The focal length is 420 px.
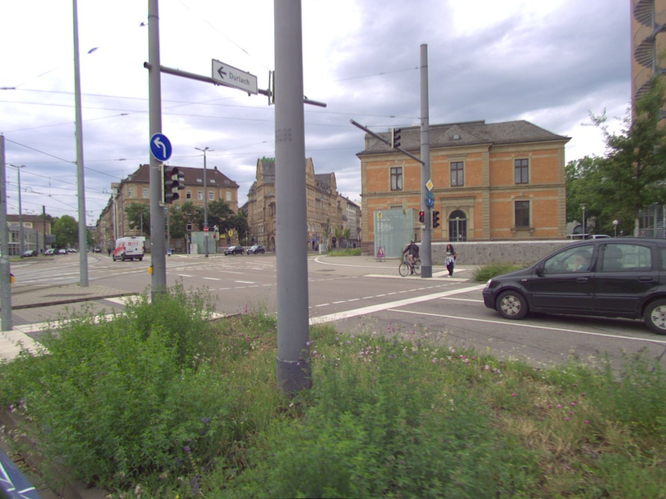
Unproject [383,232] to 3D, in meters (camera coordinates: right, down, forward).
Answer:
(4.38, -1.42, 36.01)

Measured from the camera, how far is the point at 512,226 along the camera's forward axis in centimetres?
4179

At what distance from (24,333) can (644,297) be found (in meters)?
10.2

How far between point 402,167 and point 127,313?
38.6m

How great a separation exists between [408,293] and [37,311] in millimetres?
9841

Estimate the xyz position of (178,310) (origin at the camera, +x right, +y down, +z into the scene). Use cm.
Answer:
(-345, 132, 918)

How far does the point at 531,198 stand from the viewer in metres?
41.4

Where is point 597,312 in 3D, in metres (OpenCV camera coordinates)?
(4.38, 1.01, 7.02)

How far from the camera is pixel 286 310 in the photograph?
30.2ft

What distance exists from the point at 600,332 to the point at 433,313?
2.90 m

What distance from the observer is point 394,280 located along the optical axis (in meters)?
19.4

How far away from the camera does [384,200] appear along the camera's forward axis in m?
44.8

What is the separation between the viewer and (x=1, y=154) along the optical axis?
7.37m

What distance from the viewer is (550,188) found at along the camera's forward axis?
40936 mm

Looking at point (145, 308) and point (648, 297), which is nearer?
point (648, 297)

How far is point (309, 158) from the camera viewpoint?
3603 millimetres

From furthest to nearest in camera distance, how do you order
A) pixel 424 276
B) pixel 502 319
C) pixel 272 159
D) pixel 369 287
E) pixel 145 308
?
pixel 424 276 > pixel 369 287 > pixel 145 308 > pixel 502 319 > pixel 272 159

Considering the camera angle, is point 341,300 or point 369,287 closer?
point 341,300

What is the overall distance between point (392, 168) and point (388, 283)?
29172 mm

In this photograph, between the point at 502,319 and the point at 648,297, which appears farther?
the point at 502,319

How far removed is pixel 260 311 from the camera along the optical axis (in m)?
9.11

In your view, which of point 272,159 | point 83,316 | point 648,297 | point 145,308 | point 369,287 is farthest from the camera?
point 369,287

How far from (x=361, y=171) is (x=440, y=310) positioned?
123ft
